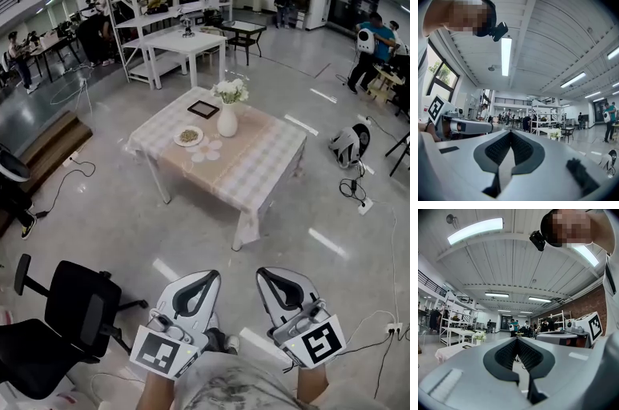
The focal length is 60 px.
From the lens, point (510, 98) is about 5.39m away.
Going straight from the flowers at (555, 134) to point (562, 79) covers 2.43m.
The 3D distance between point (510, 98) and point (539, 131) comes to 3.71m.
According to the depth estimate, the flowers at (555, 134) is 0.63m from the camera.
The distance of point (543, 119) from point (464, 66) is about 4.44m.
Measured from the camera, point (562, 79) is 2.13m away.
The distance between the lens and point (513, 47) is 1.25m.
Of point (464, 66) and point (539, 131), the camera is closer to point (464, 66).
